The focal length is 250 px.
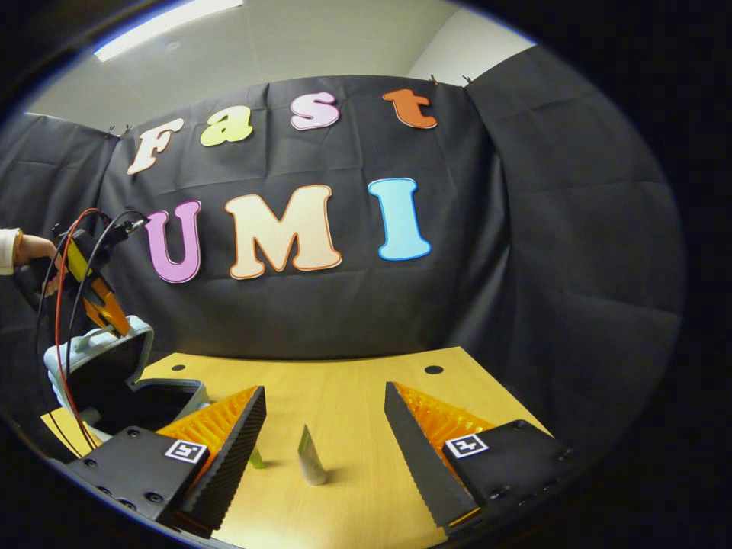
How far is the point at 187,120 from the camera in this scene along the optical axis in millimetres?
734

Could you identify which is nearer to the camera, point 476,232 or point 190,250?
point 190,250

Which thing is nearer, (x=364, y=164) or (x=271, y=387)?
(x=271, y=387)

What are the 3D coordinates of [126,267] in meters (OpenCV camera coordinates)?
(-1.003, -0.050, 0.669)

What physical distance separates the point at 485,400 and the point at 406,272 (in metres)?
0.513

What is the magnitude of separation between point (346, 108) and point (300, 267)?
813 mm

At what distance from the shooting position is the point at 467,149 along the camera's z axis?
0.869 metres

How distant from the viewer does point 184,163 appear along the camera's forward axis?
726 millimetres

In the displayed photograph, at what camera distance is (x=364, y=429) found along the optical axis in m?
0.429

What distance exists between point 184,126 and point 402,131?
3.414 feet

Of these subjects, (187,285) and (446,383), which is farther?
(187,285)

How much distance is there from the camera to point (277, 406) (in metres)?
0.503

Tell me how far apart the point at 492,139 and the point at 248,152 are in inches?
42.79

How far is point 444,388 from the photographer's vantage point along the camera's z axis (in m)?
0.569

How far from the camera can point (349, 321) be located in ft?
2.596

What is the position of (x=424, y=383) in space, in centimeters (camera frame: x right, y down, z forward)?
(17.4, 33.7, 60.7)

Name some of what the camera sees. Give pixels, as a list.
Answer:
- tube [312, 461]

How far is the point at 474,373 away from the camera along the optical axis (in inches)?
24.46
